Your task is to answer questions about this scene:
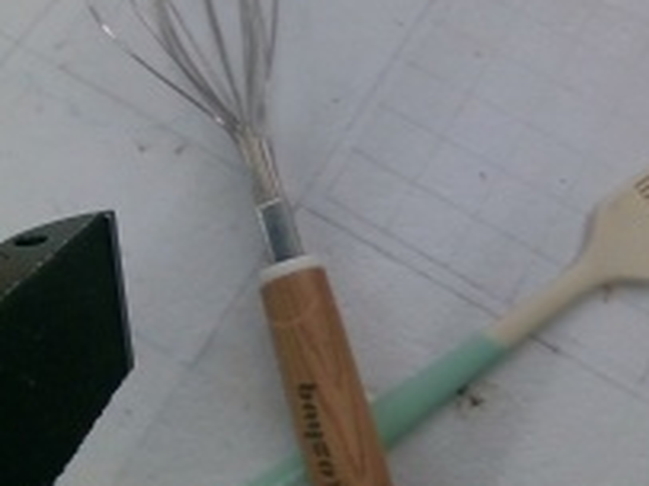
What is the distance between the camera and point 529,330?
217mm

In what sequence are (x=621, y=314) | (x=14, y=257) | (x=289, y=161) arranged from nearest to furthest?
(x=14, y=257) → (x=621, y=314) → (x=289, y=161)

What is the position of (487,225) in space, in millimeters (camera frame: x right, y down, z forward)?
(55, -6, 230)

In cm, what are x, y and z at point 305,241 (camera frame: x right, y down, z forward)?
(-0.6, -0.1, 23.6)

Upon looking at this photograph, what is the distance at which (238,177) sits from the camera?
24.5cm

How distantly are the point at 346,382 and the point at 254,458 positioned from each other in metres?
0.045

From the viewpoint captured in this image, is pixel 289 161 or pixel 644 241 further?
pixel 289 161

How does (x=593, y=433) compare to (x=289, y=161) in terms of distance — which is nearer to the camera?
(x=593, y=433)

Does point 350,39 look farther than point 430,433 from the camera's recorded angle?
Yes

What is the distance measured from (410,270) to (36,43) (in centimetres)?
16.5

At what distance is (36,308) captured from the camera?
81 millimetres

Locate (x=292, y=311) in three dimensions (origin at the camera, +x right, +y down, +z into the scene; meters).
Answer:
(-0.009, 0.019, 0.202)

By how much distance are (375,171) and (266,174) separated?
0.124ft

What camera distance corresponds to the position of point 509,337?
217 mm

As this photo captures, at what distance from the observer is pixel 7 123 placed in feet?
0.853

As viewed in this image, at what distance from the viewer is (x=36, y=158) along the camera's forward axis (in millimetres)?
255

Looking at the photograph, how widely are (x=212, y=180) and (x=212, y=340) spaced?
0.181 ft

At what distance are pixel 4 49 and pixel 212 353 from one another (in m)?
0.142

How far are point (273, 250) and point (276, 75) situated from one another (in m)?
0.067

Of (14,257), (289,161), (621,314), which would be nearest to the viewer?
(14,257)

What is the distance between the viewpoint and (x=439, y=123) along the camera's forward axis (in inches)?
9.52

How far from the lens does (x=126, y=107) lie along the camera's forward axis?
0.256 metres

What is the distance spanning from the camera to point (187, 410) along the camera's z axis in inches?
8.91
